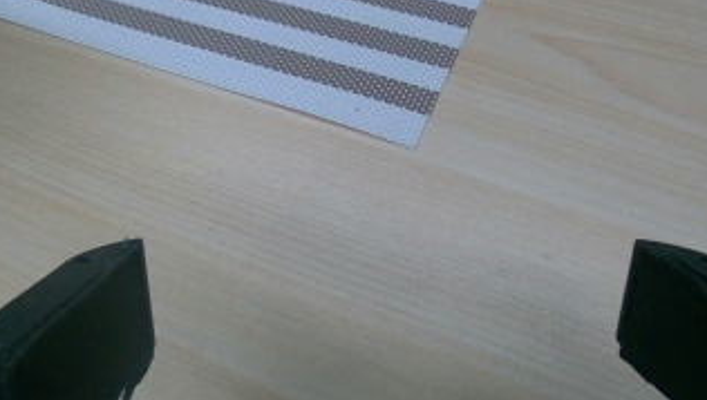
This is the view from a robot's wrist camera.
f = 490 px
Query: Of the two, the spot at pixel (289, 86) and the spot at pixel (177, 385), which is closest to the camera? Use a full sentence.
Result: Between the spot at pixel (177, 385) and the spot at pixel (289, 86), the nearer to the camera turns out to be the spot at pixel (177, 385).
Query: Depth ordering question: the spot at pixel (112, 336) in front of the spot at pixel (379, 168) relative to the camera?
Result: yes
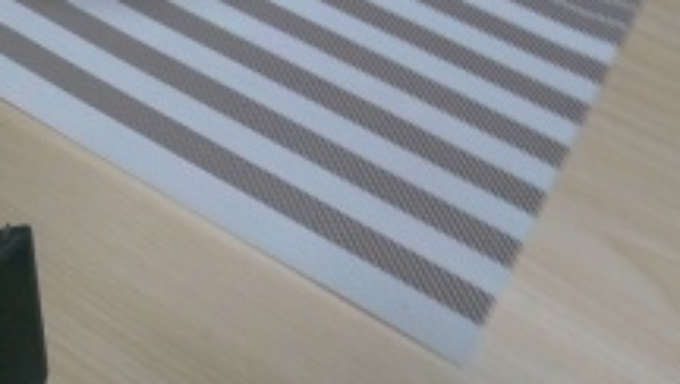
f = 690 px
Query: Of the two, the spot at pixel (505, 11) and the spot at pixel (631, 294), which is closest to the camera? Use a full sentence.
Result: Between the spot at pixel (631, 294) and the spot at pixel (505, 11), the nearer to the camera turns out to be the spot at pixel (631, 294).
Query: Depth ordering question: the spot at pixel (291, 127) in front of the spot at pixel (118, 319) relative to the camera?
Result: no
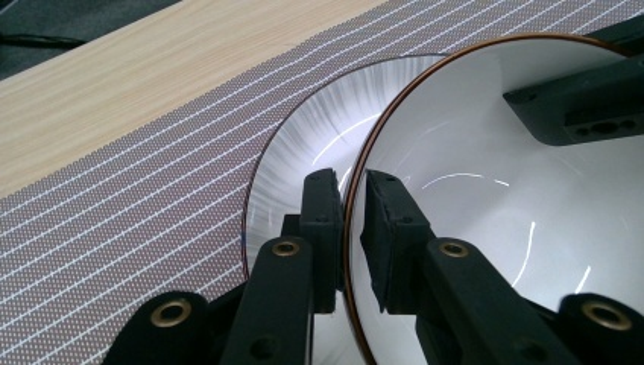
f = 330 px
Query: Of the two, the spot at pixel (43, 120) and the spot at pixel (565, 189), which is closest to the camera? Use a full sentence.
Result: Between the spot at pixel (565, 189) and the spot at pixel (43, 120), the nearer to the camera turns out to be the spot at pixel (565, 189).
Query: Depth ordering question: the spot at pixel (580, 183) in front of the spot at pixel (9, 171) relative to the camera?
Result: yes
